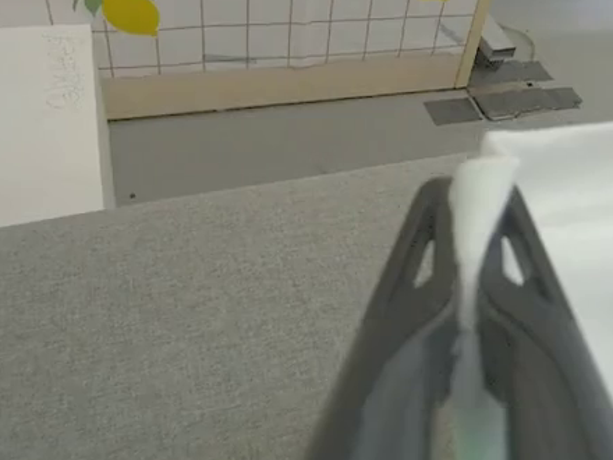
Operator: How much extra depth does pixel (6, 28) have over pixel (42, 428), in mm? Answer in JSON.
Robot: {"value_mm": 495}
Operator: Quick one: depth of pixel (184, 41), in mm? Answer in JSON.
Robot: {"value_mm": 805}
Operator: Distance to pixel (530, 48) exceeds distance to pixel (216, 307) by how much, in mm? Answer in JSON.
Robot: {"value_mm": 754}
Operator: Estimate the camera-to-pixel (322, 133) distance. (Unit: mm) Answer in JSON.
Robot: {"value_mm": 895}
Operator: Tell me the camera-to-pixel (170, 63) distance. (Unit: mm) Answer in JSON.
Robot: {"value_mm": 826}
